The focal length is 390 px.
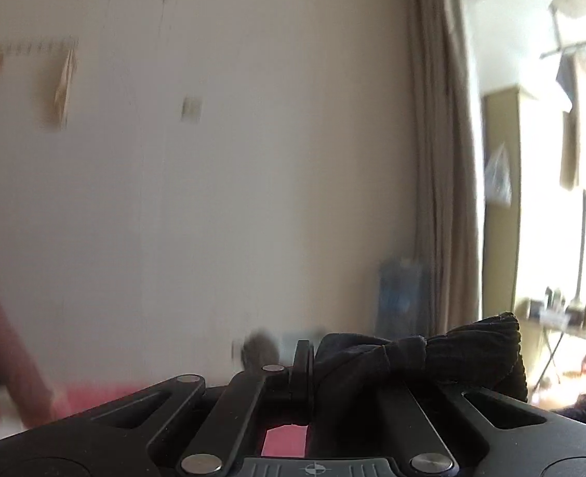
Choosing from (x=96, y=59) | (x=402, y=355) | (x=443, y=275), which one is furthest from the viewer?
(x=443, y=275)

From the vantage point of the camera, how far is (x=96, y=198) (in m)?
1.468

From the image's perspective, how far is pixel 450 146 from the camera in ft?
5.519

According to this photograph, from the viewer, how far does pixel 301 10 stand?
1.691m

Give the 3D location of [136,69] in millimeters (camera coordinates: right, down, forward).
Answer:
(-697, -739, 1488)

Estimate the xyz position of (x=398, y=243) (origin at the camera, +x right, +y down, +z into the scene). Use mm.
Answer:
(536, 22, 1925)

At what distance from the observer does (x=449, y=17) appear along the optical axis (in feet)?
5.321

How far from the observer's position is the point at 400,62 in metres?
1.868

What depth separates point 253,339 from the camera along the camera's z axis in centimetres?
91.2

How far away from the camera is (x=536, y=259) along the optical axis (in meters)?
1.967

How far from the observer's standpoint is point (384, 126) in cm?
185.9

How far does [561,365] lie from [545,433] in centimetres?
266.5

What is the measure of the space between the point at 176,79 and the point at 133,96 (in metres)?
0.200

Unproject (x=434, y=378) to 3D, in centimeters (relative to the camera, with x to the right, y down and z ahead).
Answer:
(3.6, 3.6, 9.1)

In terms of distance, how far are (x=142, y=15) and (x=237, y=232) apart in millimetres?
1115

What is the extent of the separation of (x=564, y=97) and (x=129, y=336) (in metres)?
2.907

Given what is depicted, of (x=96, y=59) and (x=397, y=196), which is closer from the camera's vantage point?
(x=96, y=59)

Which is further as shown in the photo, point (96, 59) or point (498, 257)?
point (498, 257)

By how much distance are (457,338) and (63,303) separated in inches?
66.68

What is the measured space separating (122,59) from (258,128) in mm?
709

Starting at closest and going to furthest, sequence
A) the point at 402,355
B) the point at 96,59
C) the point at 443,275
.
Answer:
the point at 402,355
the point at 96,59
the point at 443,275

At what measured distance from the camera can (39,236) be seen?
1.381 meters
